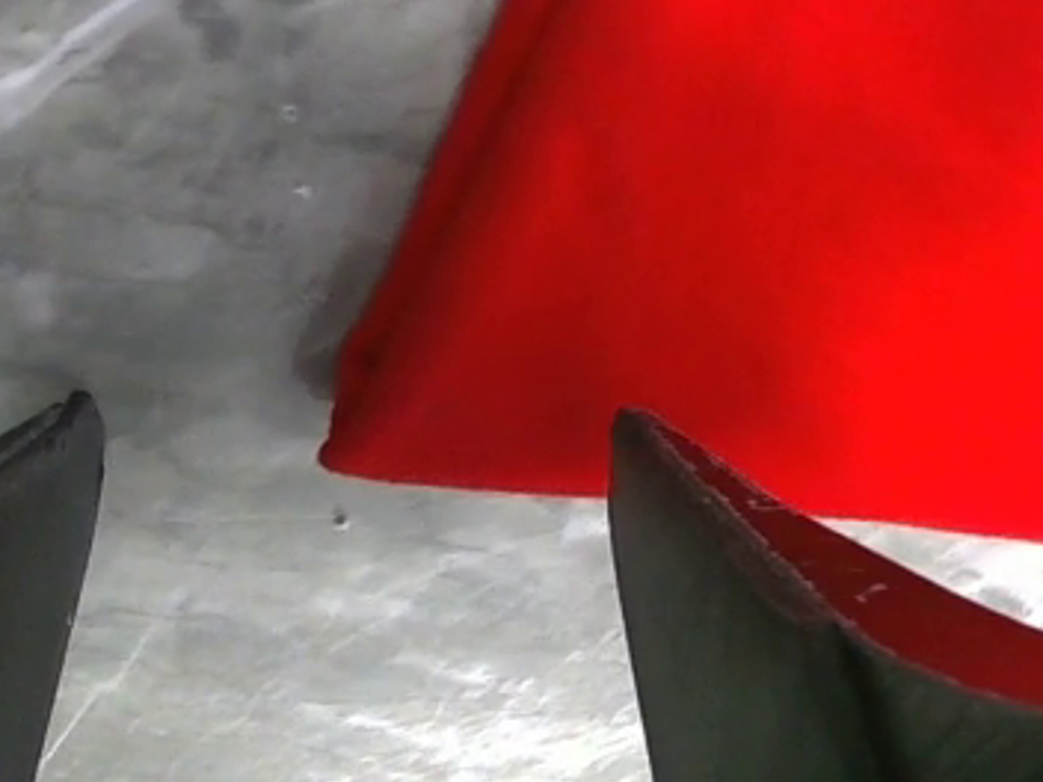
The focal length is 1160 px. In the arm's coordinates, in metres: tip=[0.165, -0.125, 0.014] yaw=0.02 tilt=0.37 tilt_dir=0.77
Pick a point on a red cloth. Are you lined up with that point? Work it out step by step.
Red cloth: pixel (896, 143)
Spot straight below the gripper: (343, 411)
Offset right in the image: about 0.073 m
Offset up in the image: about 0.031 m
Image right, in the arm's axes = (cos(yaw), sin(yaw)) = (cos(0.02), sin(0.02)) = (1.000, 0.020)
Image up, in the arm's axes = (-sin(yaw), cos(yaw)) = (-0.020, 1.000)
Move = offset right * image right + offset up * image up = 0.073 * (1.000, 0.020) + 0.031 * (-0.020, 1.000) = (0.072, 0.032) m
Goal = tip + move = (0.165, -0.125) + (0.072, 0.032) = (0.237, -0.093) m
Length of the move = sqrt(0.072^2 + 0.032^2) = 0.079 m
Lined up (within 0.02 m)? 0.079 >= 0.02, so no
